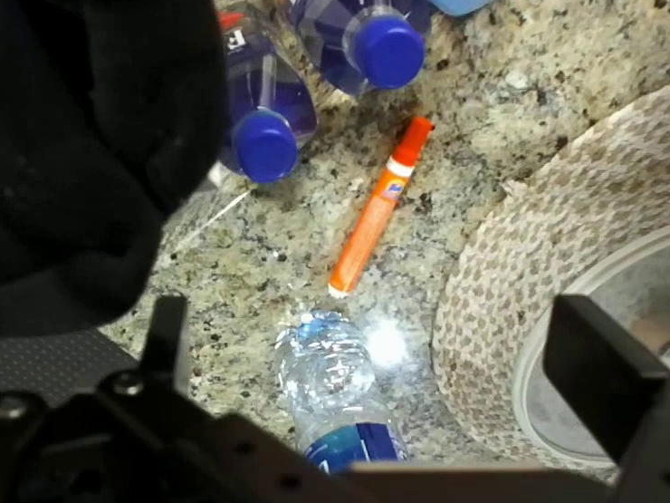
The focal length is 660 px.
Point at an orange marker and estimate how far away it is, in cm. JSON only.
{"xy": [399, 168], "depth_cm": 39.8}
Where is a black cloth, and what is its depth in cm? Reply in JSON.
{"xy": [4, 107], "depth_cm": 13.4}
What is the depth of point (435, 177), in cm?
42.2
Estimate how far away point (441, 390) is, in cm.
52.7
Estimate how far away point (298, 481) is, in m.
0.085
